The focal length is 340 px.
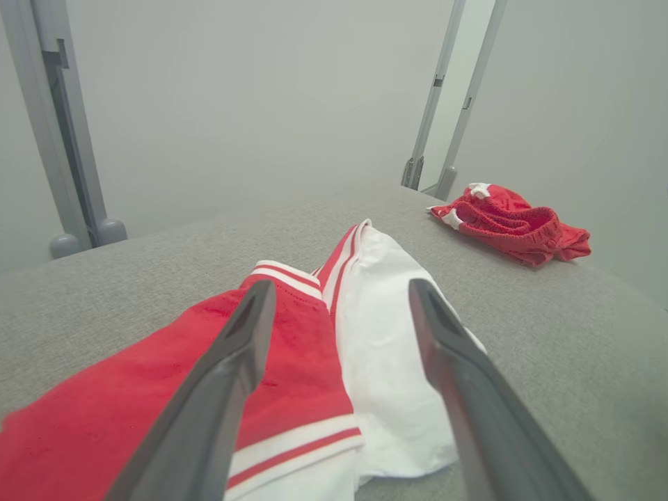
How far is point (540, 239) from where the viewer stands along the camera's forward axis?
349 mm

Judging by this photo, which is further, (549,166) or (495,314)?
(549,166)

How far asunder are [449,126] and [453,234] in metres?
0.83

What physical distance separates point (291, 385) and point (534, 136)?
3.174ft

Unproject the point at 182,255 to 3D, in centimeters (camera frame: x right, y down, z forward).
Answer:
(-13.8, 0.5, 31.7)

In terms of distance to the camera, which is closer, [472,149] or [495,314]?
[495,314]

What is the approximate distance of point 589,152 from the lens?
2.580 ft

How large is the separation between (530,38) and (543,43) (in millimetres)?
31

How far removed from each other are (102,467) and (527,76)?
102.2cm

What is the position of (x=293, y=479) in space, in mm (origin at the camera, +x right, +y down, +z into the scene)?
(-18, 99, 142)

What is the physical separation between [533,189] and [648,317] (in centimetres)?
65.7

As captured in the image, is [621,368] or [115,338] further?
[621,368]

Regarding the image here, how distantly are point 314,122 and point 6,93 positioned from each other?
0.55 metres

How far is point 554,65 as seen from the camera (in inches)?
30.44

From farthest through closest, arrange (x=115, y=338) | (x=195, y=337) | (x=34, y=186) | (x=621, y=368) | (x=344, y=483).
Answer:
(x=34, y=186)
(x=621, y=368)
(x=115, y=338)
(x=195, y=337)
(x=344, y=483)

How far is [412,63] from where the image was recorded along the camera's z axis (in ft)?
3.23

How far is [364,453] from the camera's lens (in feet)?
0.53

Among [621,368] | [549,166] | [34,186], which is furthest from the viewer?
[549,166]

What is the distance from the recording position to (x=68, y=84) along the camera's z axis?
0.47 meters

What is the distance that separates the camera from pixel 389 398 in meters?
0.18

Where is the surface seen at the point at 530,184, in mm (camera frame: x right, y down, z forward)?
(557, -189, 947)

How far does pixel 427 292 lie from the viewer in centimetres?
9.6

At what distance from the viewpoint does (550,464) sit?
0.05m
